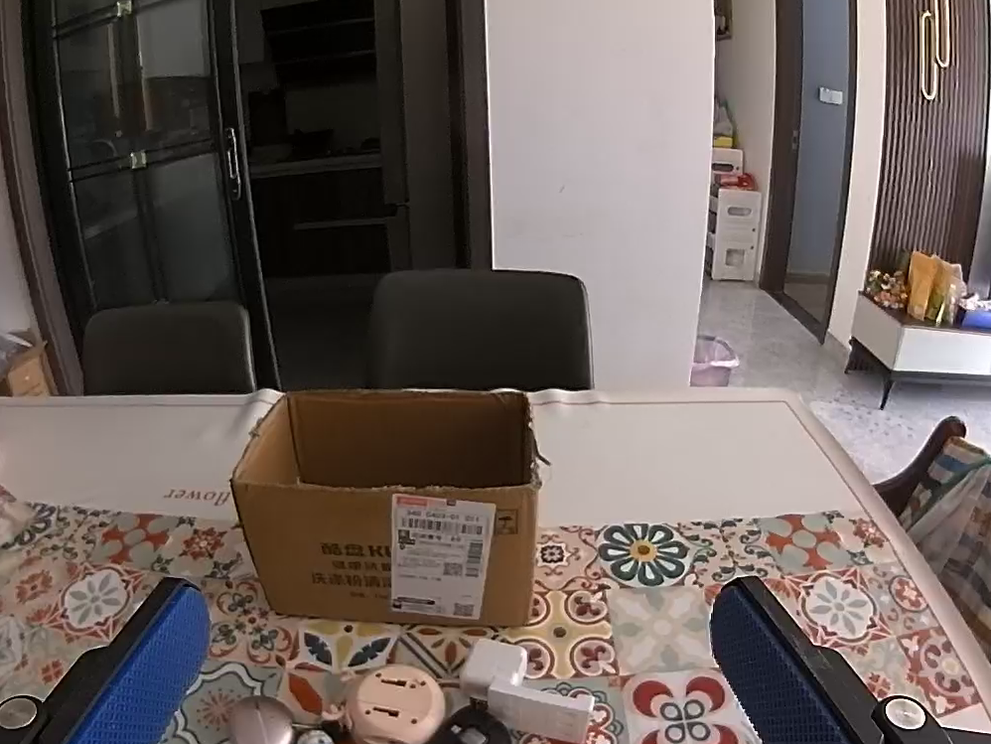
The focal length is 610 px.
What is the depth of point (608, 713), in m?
0.419
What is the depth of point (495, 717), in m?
0.411
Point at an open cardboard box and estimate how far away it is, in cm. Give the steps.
Position in the image: (387, 510)
Edges: (235, 505), (538, 510)
Size in the image = sqrt((538 - 235)**2 + (510 - 505)**2) = 303 px
Physical size ~ 23.1 cm
Distance from the camera = focal length * physical size / size in the image = 610 * 23.1 / 303 = 46.5 cm
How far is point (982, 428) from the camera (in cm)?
200.0
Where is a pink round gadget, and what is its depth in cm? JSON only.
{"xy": [397, 708], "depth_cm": 39.9}
